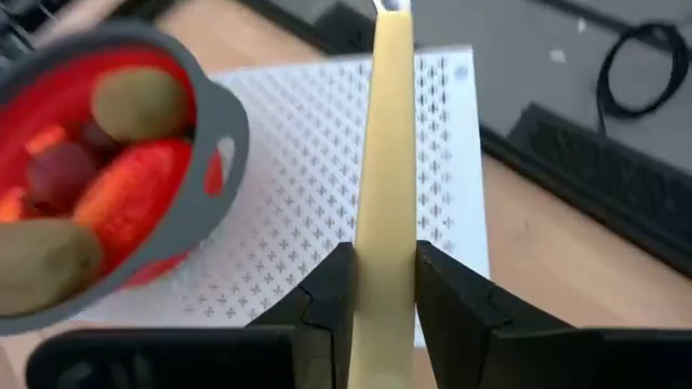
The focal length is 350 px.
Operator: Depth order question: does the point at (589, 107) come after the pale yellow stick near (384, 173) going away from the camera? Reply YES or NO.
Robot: YES.
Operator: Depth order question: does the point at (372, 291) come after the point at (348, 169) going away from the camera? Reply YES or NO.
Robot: NO.
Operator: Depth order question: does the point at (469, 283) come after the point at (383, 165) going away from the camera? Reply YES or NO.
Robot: NO.
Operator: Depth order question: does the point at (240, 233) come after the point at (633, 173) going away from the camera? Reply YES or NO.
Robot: NO.
